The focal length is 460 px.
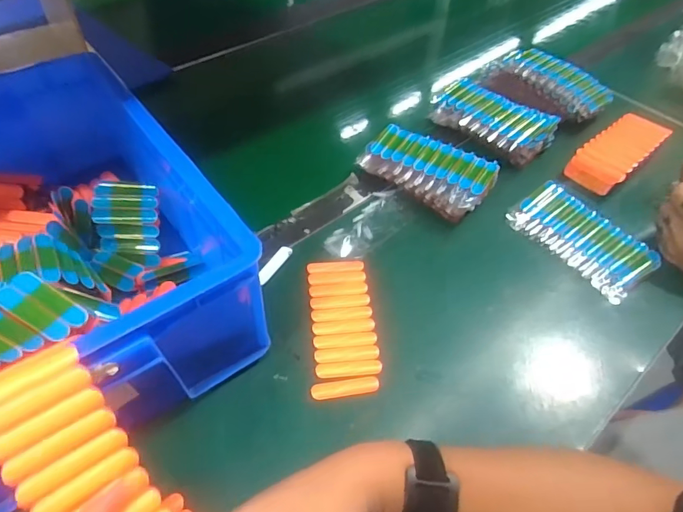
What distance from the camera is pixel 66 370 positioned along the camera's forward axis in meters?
0.282

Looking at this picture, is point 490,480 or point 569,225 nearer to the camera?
point 490,480

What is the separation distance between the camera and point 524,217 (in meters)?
0.574

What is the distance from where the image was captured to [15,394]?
0.888 feet

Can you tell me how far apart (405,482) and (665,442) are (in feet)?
1.759

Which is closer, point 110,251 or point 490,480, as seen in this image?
point 490,480

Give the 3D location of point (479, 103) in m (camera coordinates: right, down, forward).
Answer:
(0.200, -0.222, 0.675)

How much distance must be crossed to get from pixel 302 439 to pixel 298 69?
157.4 cm

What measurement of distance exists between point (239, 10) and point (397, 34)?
632 mm

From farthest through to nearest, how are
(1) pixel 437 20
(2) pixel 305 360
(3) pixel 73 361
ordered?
(1) pixel 437 20
(2) pixel 305 360
(3) pixel 73 361

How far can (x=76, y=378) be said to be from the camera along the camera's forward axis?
28.4 cm

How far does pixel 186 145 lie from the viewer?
1884 mm

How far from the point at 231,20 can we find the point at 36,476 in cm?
169.8

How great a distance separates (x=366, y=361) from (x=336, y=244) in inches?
5.92

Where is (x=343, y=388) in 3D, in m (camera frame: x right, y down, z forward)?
(0.002, 0.124, 0.434)

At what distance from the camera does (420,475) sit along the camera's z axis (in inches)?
12.19

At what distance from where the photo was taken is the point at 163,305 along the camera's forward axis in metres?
0.318

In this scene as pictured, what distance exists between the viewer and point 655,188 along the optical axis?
663mm

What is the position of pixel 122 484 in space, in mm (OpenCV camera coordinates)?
(-140, 145, 294)

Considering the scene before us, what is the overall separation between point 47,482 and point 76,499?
0.020m

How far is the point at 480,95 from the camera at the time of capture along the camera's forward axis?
684mm

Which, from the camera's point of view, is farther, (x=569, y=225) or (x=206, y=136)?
(x=206, y=136)

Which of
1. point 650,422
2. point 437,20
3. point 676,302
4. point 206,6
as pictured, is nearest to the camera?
point 676,302
